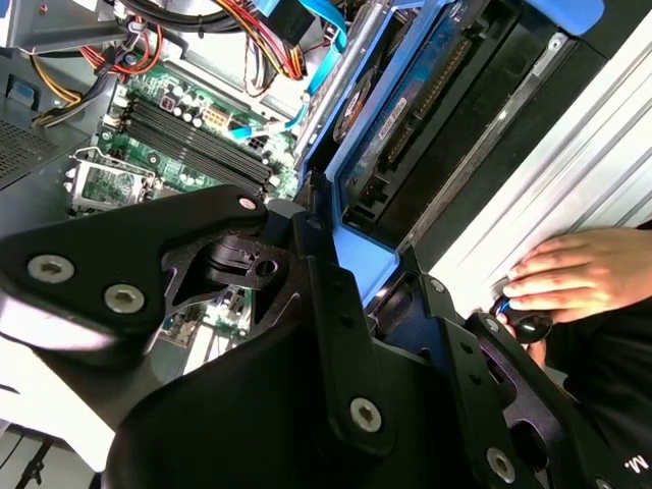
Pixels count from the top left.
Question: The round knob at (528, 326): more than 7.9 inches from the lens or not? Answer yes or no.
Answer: yes

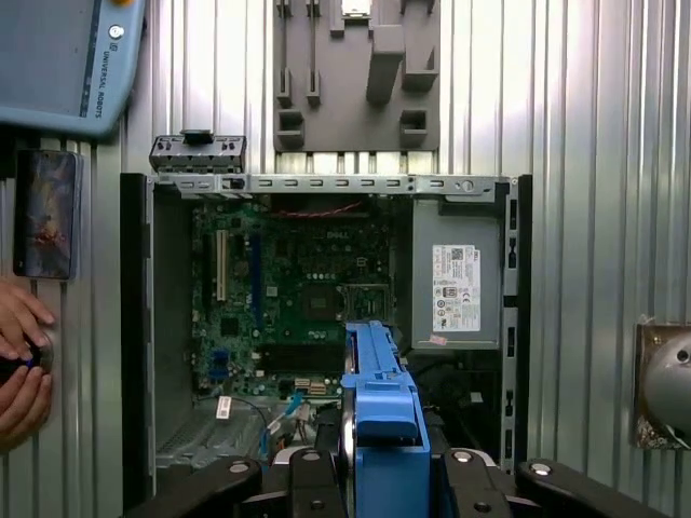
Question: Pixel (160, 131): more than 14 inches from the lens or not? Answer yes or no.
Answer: yes

